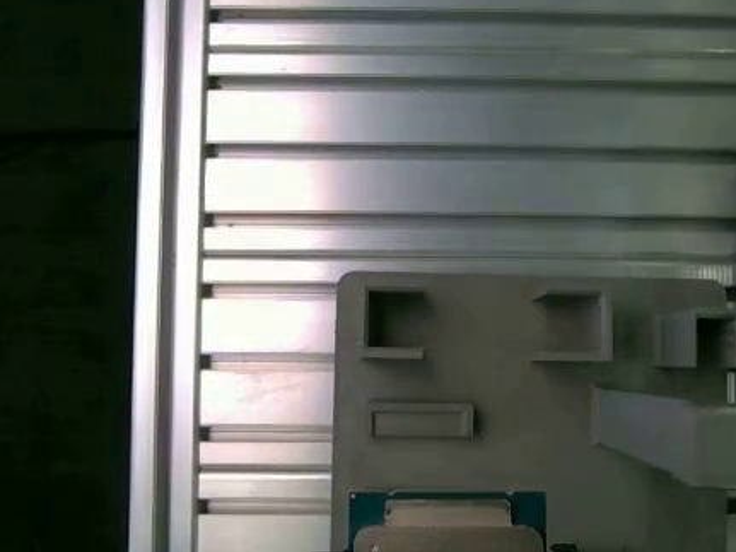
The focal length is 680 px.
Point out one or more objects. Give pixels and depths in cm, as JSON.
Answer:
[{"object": "plate", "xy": [549, 409], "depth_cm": 36.5}, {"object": "slatted bench", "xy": [460, 101], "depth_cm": 39.4}]

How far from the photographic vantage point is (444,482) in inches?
14.24

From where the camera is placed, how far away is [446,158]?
39.1 cm

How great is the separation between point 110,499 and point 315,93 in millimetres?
1043

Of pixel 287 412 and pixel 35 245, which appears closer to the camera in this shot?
pixel 287 412

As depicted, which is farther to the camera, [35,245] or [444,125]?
[35,245]

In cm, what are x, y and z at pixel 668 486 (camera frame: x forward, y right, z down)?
(35.8, 16.6, 11.6)

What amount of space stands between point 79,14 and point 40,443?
0.79 m

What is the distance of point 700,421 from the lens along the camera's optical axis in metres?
0.23

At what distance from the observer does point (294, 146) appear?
1.299 feet

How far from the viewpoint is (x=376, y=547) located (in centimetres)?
14.9

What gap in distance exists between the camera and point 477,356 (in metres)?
0.37

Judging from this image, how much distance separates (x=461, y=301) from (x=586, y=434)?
10.0 cm

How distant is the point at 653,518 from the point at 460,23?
301 mm

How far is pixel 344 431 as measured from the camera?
1.204ft

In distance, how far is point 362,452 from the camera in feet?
1.20

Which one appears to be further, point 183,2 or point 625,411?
point 183,2

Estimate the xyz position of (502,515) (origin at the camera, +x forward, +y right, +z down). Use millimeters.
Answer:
(155, 32, 56)
